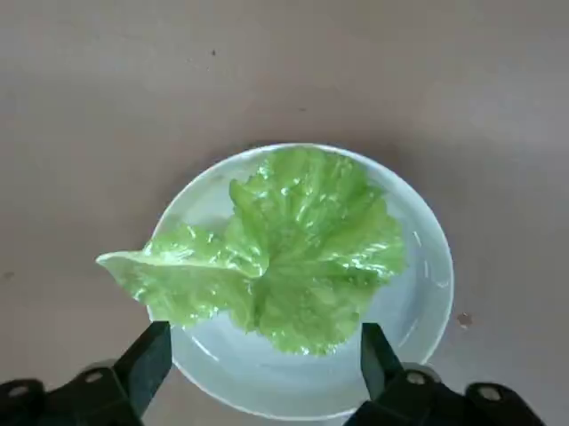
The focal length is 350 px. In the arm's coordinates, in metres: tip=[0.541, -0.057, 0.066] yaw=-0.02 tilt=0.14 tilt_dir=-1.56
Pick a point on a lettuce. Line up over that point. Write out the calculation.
Lettuce: pixel (276, 252)
Where the gripper would land: (273, 278)
Gap right in the image ≈ 0.003 m
Gap up in the image ≈ 0.017 m
Image right, in the arm's axes = (cos(yaw), sin(yaw)) = (cos(-0.02), sin(-0.02)) = (1.000, -0.020)
Image up, in the arm's axes = (-sin(yaw), cos(yaw)) = (0.020, 1.000)
Move = gap right × image right + gap up × image up = 0.003 × (1.000, -0.020) + 0.017 × (0.020, 1.000) = (0.003, 0.017) m
Target = tip + move = (0.541, -0.057) + (0.003, 0.017) = (0.544, -0.040) m
Length of the move = √(0.003² + 0.017²) = 0.017 m
Lined up already (within 0.02 m)? 0.017 < 0.02, so yes
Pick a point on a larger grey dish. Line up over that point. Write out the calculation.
Larger grey dish: pixel (417, 285)
Where the gripper would land: (273, 278)
Gap right in the image ≈ 0.088 m
Gap up in the image ≈ -0.006 m
Image right, in the arm's axes = (cos(yaw), sin(yaw)) = (cos(-0.02), sin(-0.02)) = (1.000, -0.020)
Image up, in the arm's axes = (-sin(yaw), cos(yaw)) = (0.020, 1.000)
Move = gap right × image right + gap up × image up = 0.088 × (1.000, -0.020) + (-0.006) × (0.020, 1.000) = (0.088, -0.008) m
Target = tip + move = (0.541, -0.057) + (0.088, -0.008) = (0.629, -0.065) m
Length of the move = √(0.088² + (-0.008)²) = 0.088 m
Lined up already (within 0.02 m)? 0.088 ≥ 0.02, so no
